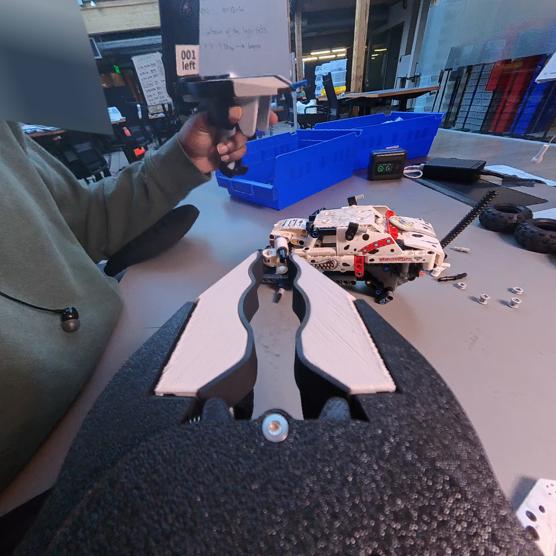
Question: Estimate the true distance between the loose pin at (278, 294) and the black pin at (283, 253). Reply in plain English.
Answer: roughly 0.138 m

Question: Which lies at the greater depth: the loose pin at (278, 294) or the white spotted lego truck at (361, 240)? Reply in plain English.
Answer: The farther one is the loose pin.

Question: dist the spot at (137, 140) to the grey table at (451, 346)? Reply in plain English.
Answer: Looks like 5.012 m.

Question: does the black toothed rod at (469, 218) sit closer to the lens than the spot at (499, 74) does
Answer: Yep.

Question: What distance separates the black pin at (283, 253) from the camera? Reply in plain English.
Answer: It's about 0.135 m away.

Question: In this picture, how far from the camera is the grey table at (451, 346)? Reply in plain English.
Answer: Depth: 0.202 m.

